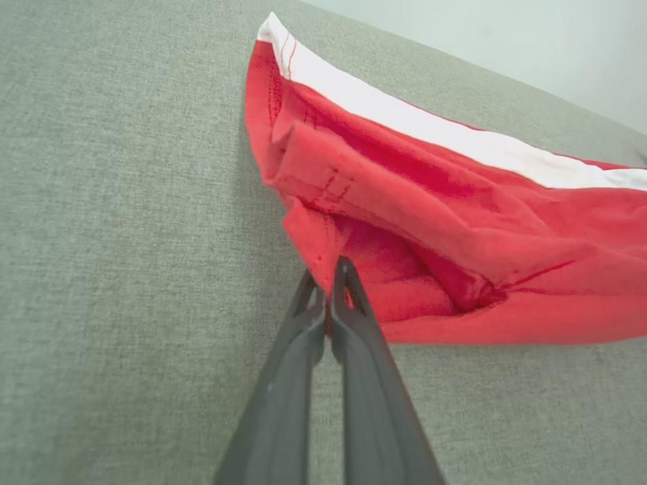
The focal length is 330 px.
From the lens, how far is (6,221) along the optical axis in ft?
0.328

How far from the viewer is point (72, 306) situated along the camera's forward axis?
0.096 meters

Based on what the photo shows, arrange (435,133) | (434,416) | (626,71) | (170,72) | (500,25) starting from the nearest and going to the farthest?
1. (434,416)
2. (170,72)
3. (435,133)
4. (500,25)
5. (626,71)

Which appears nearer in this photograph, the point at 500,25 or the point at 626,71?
the point at 500,25

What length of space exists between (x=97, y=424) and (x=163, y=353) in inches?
0.92

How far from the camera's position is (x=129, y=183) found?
0.119 metres

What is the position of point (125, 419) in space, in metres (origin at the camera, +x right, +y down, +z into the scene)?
(-0.055, 0.049, 0.090)

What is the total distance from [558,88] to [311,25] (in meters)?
0.588

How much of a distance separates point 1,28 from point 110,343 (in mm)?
160

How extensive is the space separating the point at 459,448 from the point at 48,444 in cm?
12.5

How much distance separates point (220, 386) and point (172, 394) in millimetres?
13

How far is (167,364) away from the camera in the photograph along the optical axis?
3.88 inches

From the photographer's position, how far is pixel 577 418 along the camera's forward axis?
140mm

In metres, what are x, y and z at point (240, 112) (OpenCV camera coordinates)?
(-0.040, -0.063, 0.156)

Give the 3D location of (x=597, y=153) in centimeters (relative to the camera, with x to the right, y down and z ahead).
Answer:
(25.3, -8.2, 29.4)

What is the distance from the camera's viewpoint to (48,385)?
8.7cm

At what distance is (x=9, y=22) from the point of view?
0.142m

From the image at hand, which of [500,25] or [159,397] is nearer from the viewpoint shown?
[159,397]

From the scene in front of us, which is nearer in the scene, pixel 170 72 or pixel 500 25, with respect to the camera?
pixel 170 72

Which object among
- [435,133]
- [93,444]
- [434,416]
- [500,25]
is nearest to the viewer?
[93,444]

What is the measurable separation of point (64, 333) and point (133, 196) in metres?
0.050

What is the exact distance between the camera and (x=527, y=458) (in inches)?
4.86

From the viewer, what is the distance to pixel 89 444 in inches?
3.36
